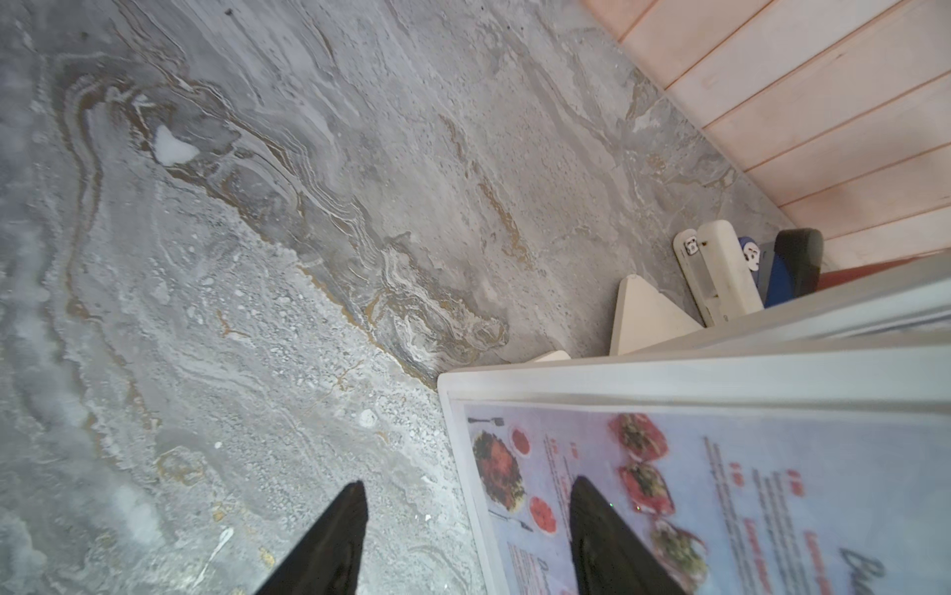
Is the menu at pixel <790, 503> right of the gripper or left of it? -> The answer is right.
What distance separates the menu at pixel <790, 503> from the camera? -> 0.091m.
